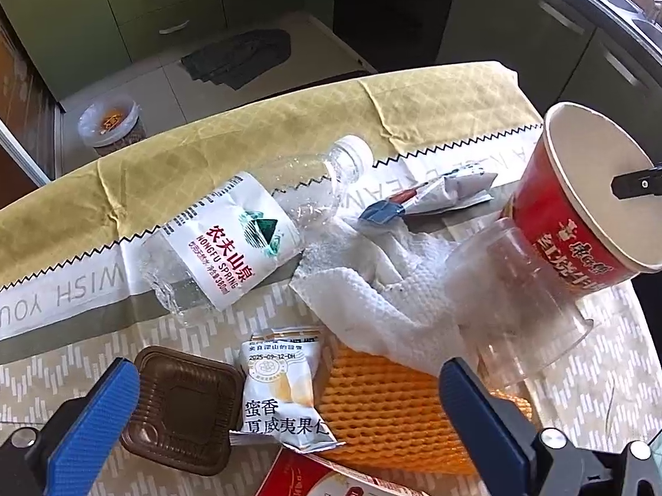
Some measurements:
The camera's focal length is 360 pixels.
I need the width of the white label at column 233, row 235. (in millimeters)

I'd estimate 65 millimeters.

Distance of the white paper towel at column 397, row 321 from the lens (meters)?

Around 0.197 meters.

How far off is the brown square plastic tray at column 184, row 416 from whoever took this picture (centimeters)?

The camera is 21.5 centimeters from the brown square plastic tray at column 184, row 416.

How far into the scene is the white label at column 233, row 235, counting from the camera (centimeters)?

Estimated at 20.7 centimeters.

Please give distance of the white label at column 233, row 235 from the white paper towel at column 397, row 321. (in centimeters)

Straight line: 10.6 centimeters.

